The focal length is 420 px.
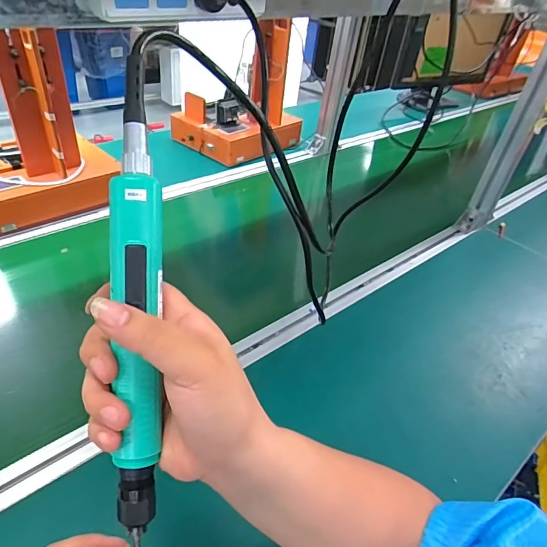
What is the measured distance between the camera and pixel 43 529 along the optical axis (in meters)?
0.365

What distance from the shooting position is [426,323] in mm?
685

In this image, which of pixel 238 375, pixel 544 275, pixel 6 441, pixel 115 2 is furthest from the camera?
pixel 544 275

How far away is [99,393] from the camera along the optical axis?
22.2 cm

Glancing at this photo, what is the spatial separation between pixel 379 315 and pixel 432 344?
91 mm

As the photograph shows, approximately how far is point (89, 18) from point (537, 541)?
557 millimetres

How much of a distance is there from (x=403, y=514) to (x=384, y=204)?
120.9cm

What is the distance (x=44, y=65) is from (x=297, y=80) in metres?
1.818

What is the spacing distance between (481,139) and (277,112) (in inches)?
46.23

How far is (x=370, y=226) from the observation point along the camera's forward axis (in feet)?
4.652

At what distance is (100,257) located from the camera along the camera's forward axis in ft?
3.192

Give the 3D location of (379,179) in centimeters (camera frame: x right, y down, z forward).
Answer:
(33.9, -29.5, 139.4)

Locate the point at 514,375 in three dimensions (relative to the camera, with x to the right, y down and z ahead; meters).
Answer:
(0.332, 0.143, 0.590)

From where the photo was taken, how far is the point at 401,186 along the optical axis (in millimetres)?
1402

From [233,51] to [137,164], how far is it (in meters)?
0.950

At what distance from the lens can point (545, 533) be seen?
28.4 cm

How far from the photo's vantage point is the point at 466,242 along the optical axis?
2.885ft

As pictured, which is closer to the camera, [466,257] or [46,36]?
[46,36]

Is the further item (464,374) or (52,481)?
(464,374)

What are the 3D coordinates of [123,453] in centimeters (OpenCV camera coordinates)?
(-8.5, 10.3, 22.7)

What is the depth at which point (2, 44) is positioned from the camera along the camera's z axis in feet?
2.087

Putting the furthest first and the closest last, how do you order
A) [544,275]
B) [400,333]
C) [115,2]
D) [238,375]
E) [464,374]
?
[544,275] → [400,333] → [464,374] → [115,2] → [238,375]

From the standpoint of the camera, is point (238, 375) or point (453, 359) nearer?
point (238, 375)
